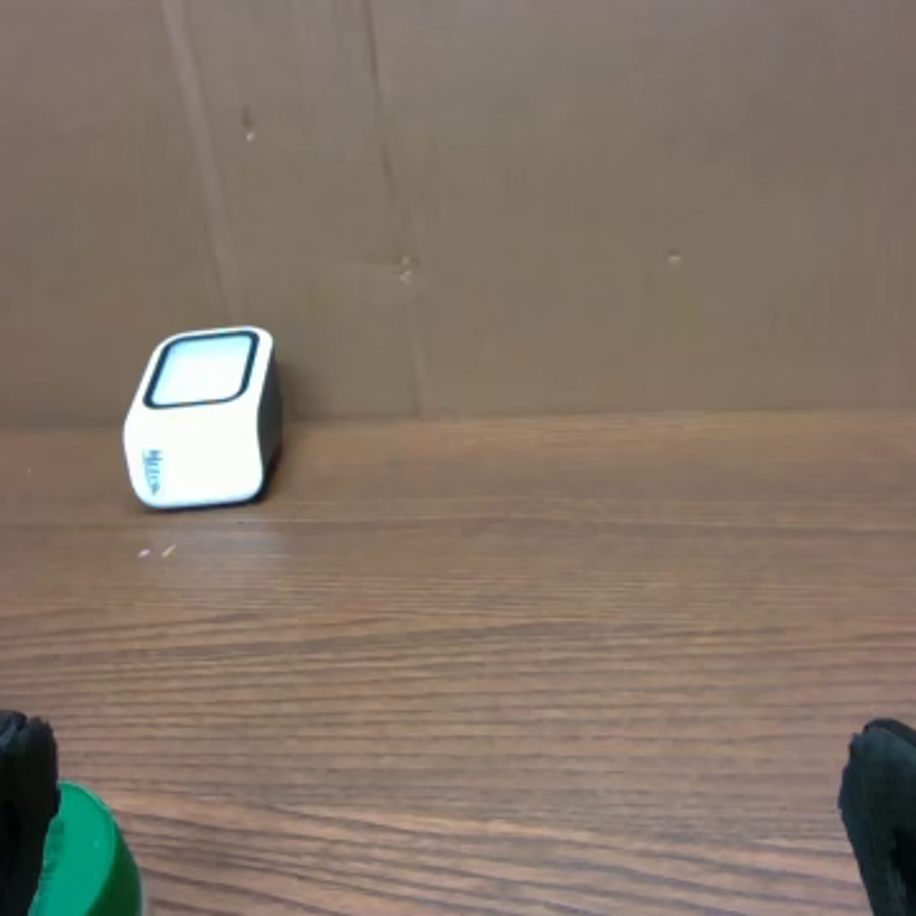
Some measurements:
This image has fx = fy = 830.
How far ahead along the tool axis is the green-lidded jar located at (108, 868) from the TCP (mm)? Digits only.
71
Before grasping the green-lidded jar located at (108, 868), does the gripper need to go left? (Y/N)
Y
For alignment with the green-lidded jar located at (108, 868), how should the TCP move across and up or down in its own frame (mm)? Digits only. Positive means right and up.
(-87, -108)
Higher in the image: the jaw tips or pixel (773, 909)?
the jaw tips
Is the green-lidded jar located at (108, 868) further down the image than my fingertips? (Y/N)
Y
